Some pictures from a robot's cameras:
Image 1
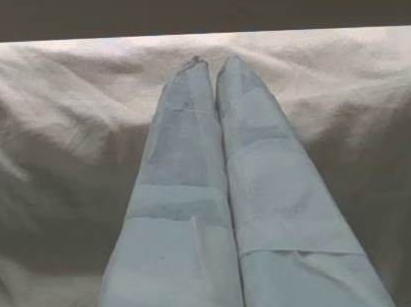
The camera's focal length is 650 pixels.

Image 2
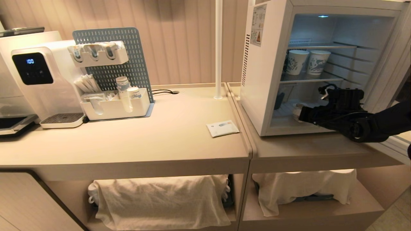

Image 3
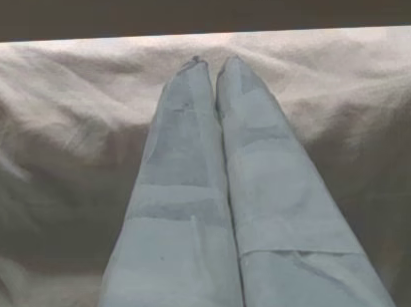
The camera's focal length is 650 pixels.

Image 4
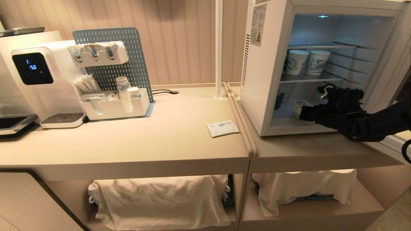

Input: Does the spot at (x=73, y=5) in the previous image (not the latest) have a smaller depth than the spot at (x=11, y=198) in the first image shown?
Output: Yes.
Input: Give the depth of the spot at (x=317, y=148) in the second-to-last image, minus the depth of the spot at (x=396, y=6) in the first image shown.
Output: 25.7 centimetres.
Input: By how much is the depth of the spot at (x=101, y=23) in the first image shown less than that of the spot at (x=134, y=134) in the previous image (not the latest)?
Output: 25.9 centimetres.
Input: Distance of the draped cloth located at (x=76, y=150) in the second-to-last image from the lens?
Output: 73.5 centimetres.
